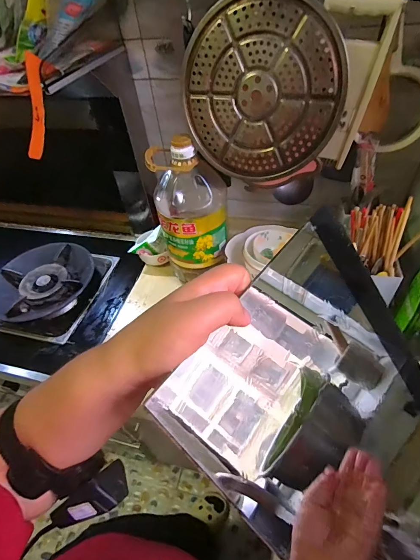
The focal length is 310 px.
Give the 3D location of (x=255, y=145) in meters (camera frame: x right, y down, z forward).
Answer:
(0.079, -0.235, 0.538)

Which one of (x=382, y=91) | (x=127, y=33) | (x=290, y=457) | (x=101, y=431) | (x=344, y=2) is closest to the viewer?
(x=101, y=431)

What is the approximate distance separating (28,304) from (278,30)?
31.12 inches

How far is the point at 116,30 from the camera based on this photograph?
61.2cm

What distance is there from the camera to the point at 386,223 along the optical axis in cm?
51.4

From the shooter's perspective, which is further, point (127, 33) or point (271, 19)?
point (127, 33)

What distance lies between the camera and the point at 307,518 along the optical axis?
40.1cm

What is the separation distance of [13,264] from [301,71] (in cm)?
85.4

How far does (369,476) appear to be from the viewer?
38.9 centimetres

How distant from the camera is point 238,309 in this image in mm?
218

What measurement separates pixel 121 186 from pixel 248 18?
0.660 meters

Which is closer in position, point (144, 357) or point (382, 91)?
point (144, 357)

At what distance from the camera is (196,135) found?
22.39 inches

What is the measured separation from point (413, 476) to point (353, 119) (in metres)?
0.713

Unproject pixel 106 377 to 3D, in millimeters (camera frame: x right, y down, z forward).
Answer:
(-74, 69, 224)

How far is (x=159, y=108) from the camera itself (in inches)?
28.76

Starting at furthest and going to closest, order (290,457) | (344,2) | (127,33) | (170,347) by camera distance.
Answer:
(290,457) > (127,33) > (344,2) > (170,347)

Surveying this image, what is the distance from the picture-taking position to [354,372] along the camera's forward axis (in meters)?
0.848

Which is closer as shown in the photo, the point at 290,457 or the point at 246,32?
the point at 246,32

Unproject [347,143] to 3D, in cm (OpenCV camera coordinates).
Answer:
(24.9, -24.9, 55.8)

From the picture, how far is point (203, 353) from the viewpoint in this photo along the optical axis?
821 mm

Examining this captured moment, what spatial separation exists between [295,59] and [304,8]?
5.8 centimetres

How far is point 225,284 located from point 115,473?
18.8cm
